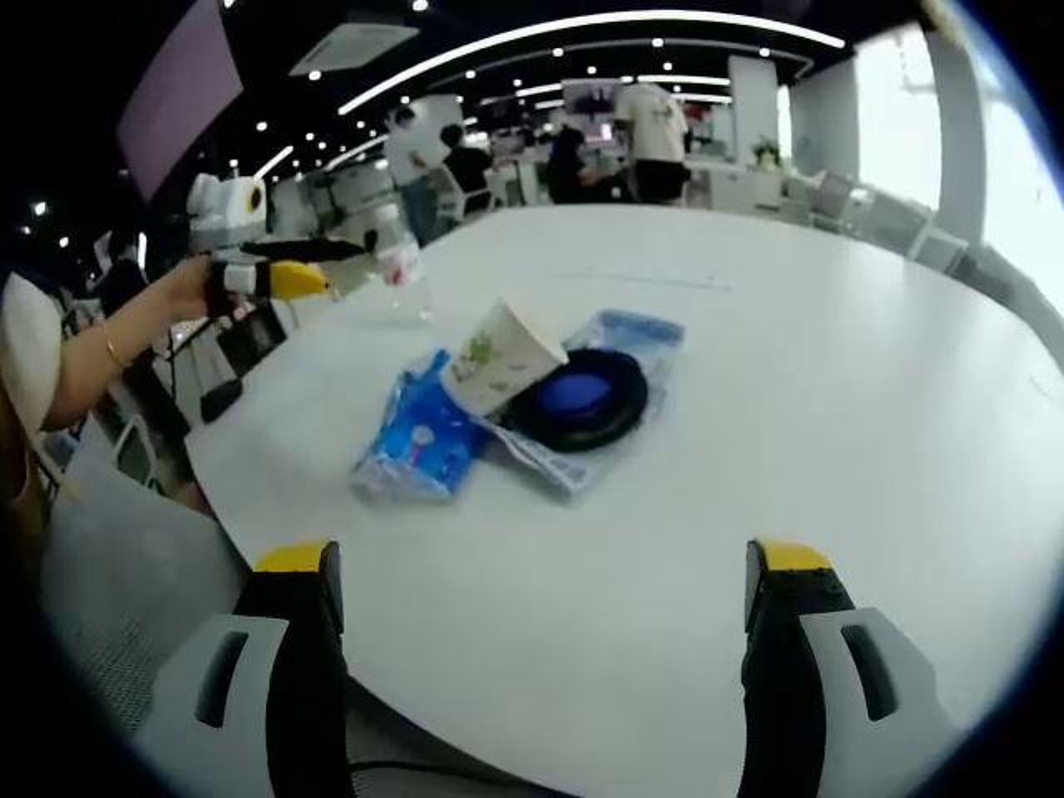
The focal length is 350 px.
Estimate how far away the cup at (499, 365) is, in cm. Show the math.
Real size ≈ 5.4 cm
Edge pixels: (469, 338), (525, 388)
Apparent size = √((525 - 469)² + (388 - 338)²) = 75 px
Depth = focal length · real size / apparent size = 350 · 5.4 / 75 = 25.2 cm
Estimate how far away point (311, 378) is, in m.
0.422
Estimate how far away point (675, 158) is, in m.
1.992
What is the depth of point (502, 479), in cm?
25.4
